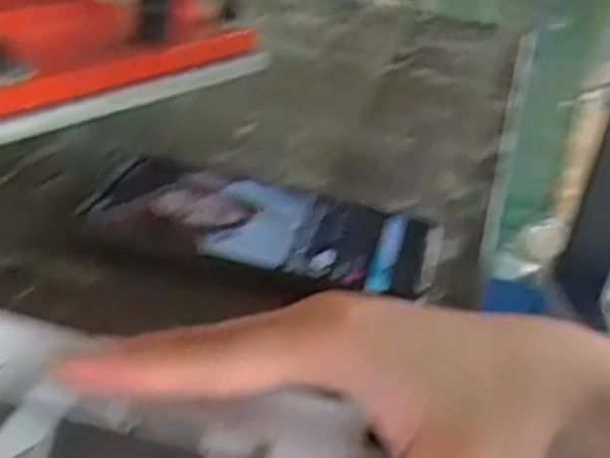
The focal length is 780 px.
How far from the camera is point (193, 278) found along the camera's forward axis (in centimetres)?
34.6

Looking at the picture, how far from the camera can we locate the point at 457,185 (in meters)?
0.448

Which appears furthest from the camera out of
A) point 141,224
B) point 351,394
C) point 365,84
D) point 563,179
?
point 563,179

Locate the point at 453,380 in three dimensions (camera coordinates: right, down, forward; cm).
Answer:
(4.7, 4.8, 24.9)

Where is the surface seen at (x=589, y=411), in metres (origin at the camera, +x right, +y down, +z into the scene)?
(0.099, 0.064, 0.276)

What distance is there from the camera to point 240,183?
398 mm

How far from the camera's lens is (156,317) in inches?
13.19

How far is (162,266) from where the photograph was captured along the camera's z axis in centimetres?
35.2

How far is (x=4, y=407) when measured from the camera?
0.245 meters

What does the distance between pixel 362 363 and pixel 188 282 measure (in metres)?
0.128

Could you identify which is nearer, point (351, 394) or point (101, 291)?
point (351, 394)

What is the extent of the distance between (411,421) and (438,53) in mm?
474

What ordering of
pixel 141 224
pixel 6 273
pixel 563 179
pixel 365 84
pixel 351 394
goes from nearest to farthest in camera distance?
1. pixel 351 394
2. pixel 6 273
3. pixel 141 224
4. pixel 365 84
5. pixel 563 179

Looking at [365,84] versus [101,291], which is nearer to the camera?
[101,291]

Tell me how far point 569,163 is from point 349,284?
1.037 m

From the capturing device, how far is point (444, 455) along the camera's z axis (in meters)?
0.233

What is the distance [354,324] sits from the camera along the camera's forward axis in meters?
0.244

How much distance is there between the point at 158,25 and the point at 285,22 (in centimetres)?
32.4

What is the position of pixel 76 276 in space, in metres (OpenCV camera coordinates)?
(-0.102, 0.021, 0.344)

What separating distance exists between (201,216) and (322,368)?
153mm

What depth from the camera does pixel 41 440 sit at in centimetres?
24.2

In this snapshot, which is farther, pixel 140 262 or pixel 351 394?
pixel 140 262

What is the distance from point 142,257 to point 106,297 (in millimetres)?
27
